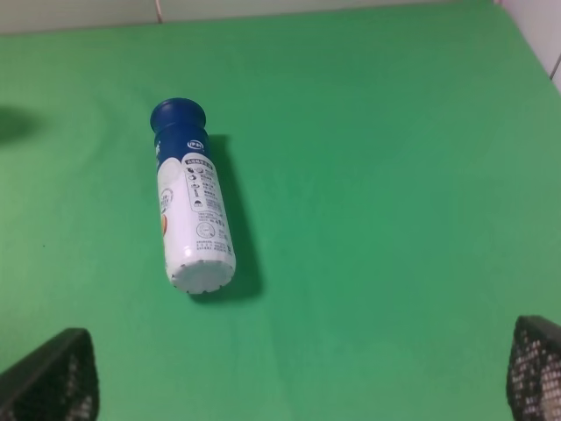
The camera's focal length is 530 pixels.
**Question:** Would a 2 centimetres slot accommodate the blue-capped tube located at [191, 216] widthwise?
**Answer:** Nope

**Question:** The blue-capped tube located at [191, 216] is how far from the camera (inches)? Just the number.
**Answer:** 15.1

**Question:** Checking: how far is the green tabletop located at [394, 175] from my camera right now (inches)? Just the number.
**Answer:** 19.0

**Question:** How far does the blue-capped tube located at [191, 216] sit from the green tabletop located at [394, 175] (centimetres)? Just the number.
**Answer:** 20.0

